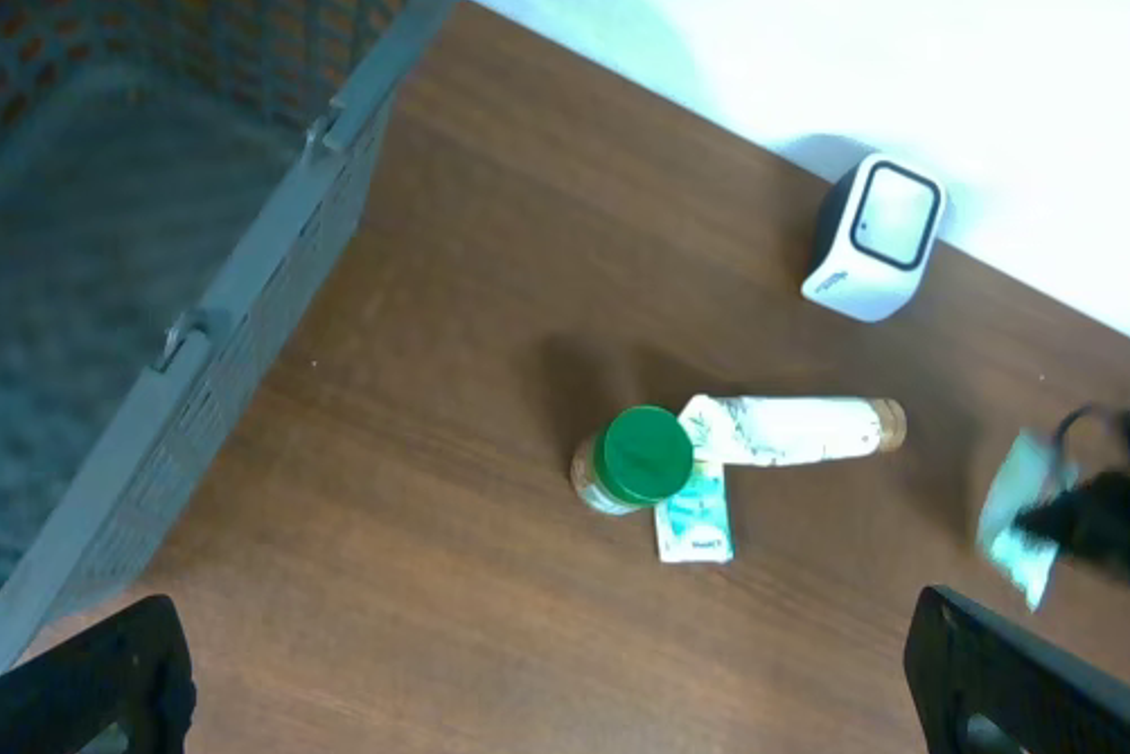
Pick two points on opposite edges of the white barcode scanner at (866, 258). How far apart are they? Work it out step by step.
True size ≈ 14.0 cm
Edges: (849, 314), (897, 161)
Apparent size = √((897 − 849)² + (314 − 161)²) = 160 px
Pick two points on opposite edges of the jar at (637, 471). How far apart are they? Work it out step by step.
True size ≈ 6.1 cm
Edges: (608, 427), (658, 502)
Apparent size = √((658 − 608)² + (502 − 427)²) = 90 px
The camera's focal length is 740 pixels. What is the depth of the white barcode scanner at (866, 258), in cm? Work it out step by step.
Distance = focal length × true size ÷ apparent size = 740 × 14.0 ÷ 160 = 64.8 cm
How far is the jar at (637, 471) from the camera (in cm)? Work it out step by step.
Distance = focal length × true size ÷ apparent size = 740 × 6.1 ÷ 90 = 50.2 cm
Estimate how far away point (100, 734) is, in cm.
8.3
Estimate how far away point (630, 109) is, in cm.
69.7
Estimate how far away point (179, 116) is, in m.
0.564
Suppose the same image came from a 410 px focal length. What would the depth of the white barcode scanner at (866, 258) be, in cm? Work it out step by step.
Distance = focal length × true size ÷ apparent size = 410 × 14.0 ÷ 160 = 35.9 cm
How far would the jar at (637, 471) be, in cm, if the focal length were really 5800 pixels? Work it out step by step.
Distance = focal length × true size ÷ apparent size = 5800 × 6.1 ÷ 90 = 393.1 cm
